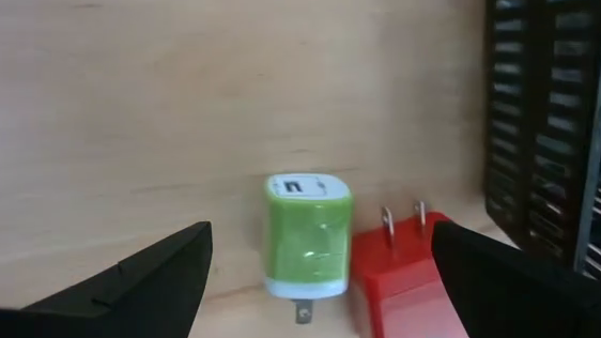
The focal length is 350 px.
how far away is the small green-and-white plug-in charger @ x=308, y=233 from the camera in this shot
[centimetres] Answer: 10.4 cm
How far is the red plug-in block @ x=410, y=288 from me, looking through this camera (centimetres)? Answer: 12.3 cm
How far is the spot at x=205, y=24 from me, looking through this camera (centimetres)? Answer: 10.6 cm
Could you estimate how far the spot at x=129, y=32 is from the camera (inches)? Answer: 4.0 in
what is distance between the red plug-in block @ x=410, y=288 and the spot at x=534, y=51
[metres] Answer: 0.087 m
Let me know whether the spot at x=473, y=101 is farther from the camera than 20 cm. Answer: no
